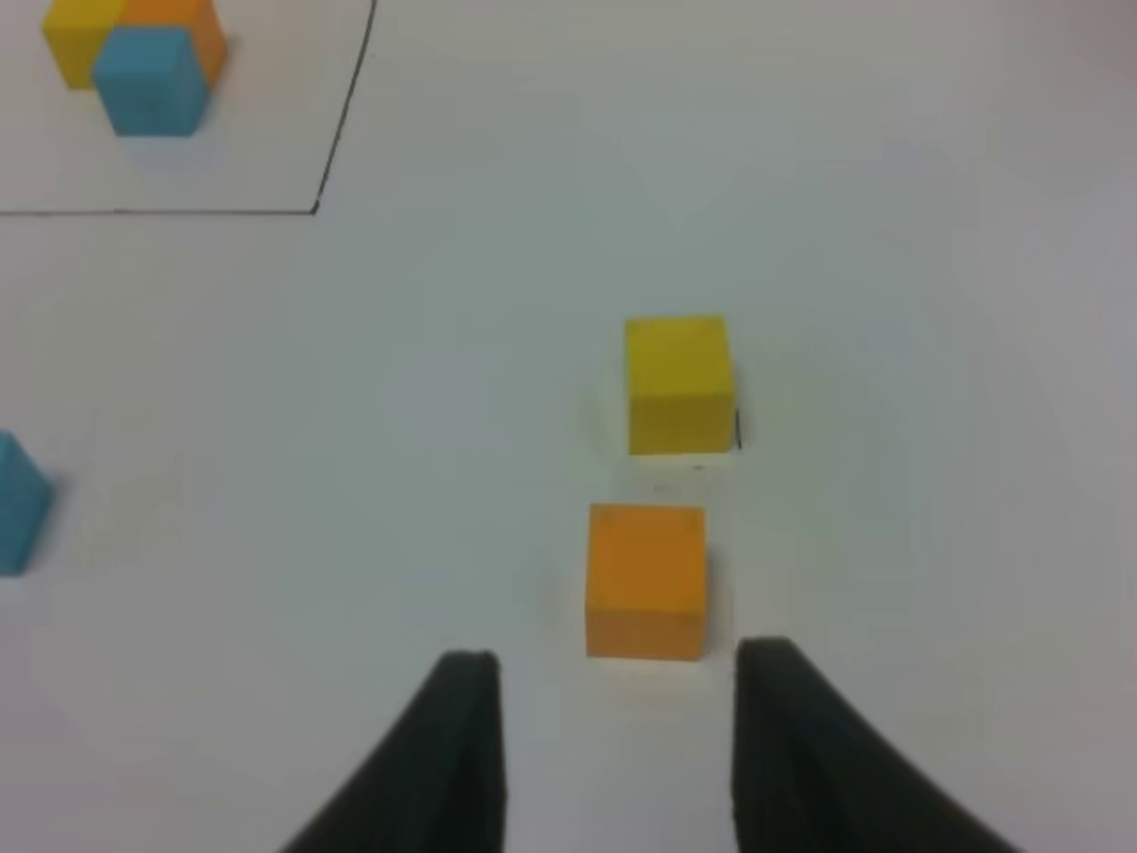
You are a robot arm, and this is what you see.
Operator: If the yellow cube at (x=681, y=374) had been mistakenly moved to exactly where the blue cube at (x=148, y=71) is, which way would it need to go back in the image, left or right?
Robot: right
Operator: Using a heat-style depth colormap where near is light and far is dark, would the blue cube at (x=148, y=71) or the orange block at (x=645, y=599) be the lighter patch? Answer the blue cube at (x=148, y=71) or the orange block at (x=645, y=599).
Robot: the orange block
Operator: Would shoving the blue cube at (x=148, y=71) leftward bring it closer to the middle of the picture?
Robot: no
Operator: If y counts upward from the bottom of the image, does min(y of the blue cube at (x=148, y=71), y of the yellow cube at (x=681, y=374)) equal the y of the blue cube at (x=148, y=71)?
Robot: no
